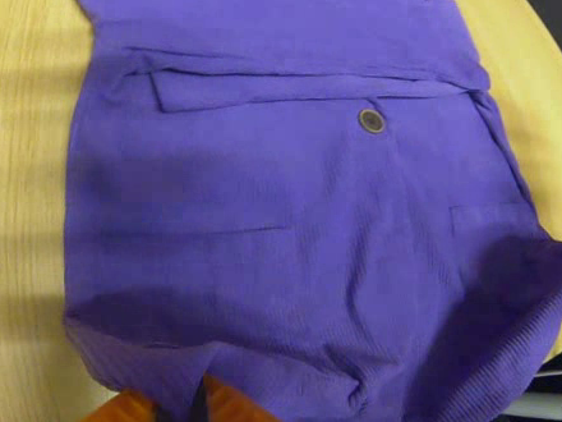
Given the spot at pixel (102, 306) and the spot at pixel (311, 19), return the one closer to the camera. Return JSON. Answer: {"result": "spot at pixel (102, 306)"}
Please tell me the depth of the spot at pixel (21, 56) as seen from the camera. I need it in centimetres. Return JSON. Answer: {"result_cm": 23.5}
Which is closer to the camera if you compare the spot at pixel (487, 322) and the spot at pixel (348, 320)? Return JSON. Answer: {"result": "spot at pixel (348, 320)"}
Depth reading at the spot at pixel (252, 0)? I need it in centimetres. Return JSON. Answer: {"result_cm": 31.5}
